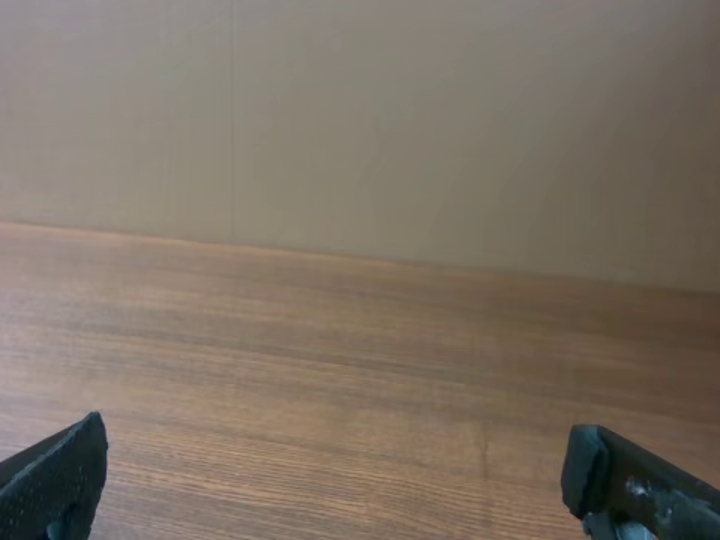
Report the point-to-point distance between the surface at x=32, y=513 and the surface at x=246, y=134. approximately 566 mm
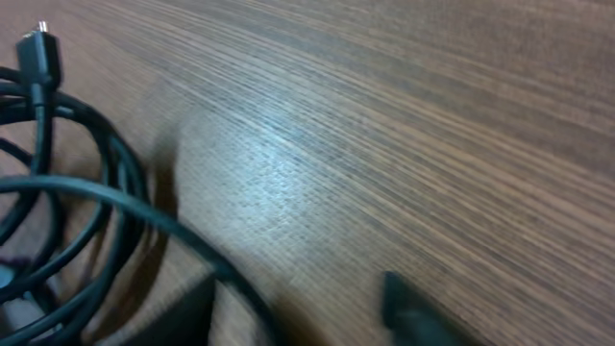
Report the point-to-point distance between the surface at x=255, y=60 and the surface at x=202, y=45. approximately 40 mm
